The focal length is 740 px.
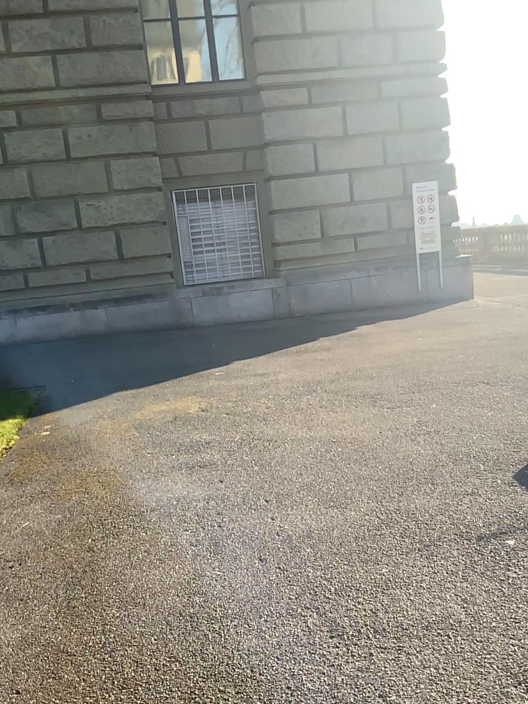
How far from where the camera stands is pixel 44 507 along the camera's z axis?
4.02 metres

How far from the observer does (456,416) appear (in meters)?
4.93

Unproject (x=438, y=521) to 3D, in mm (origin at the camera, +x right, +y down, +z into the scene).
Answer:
(809, 784, 3387)

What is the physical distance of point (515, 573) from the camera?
2.85 metres

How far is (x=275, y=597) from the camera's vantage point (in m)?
2.85

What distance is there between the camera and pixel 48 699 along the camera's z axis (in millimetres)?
2361

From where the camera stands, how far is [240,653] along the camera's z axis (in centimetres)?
251

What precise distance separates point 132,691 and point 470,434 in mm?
2848

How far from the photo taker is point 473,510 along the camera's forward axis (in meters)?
3.47

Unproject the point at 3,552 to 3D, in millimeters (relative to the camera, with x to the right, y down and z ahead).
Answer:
(-1239, 955, 3491)

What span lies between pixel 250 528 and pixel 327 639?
1.01 metres

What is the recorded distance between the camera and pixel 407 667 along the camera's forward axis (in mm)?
2343

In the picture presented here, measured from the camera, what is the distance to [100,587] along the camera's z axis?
305cm

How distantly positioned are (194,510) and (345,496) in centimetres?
77

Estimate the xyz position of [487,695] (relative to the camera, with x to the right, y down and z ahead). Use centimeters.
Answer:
(67, 103, 218)
